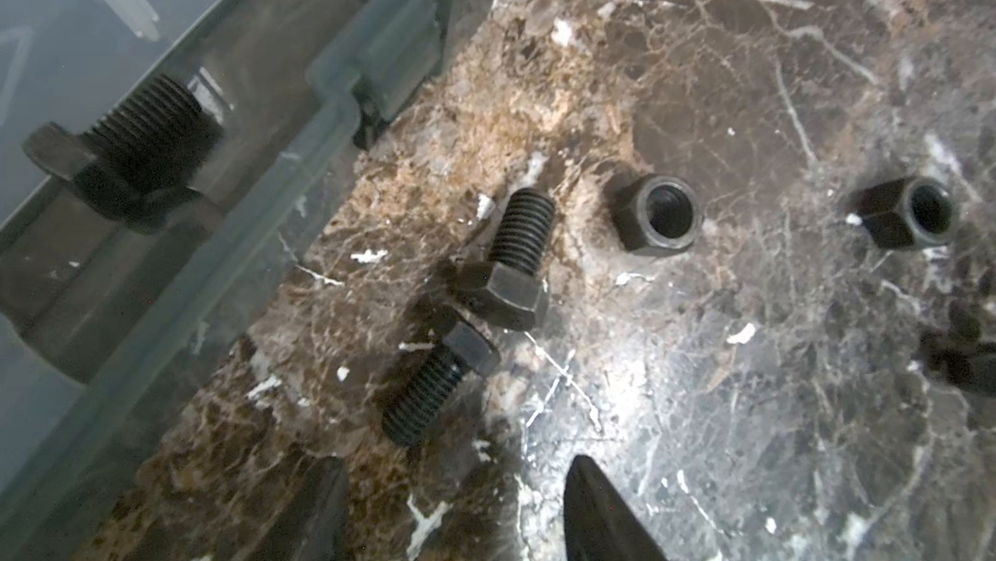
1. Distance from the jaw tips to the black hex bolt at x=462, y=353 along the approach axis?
Approx. 17 millimeters.
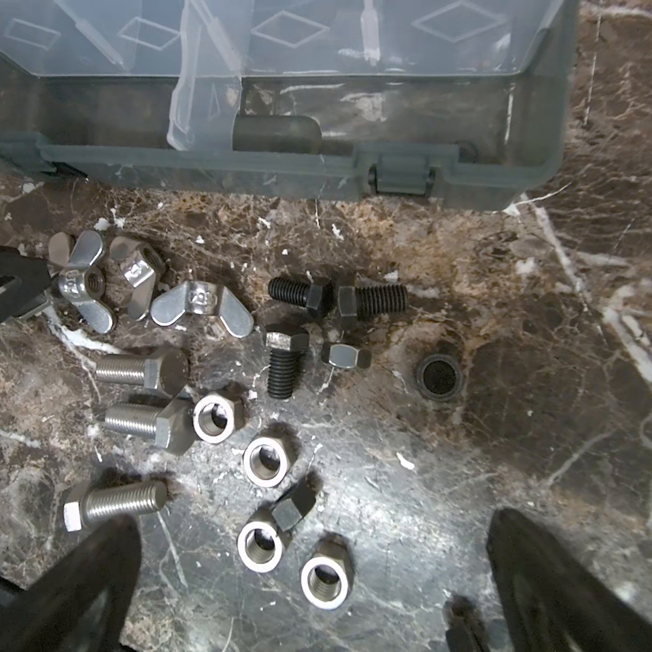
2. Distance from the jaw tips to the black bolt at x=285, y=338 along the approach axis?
Approx. 91 millimeters.
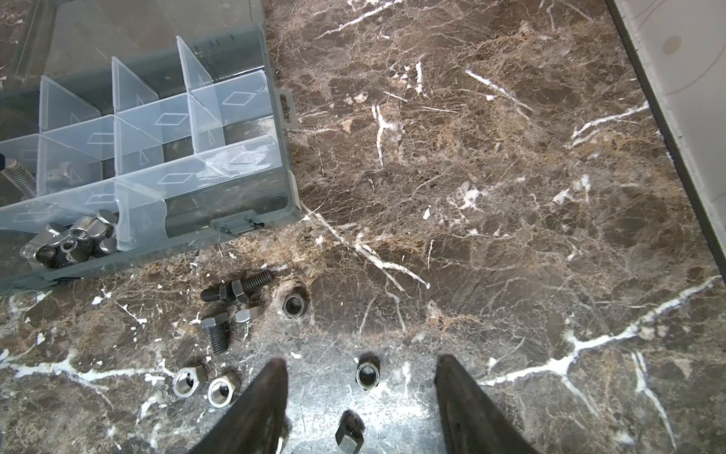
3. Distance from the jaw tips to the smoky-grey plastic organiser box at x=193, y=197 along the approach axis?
Approx. 199 millimeters.
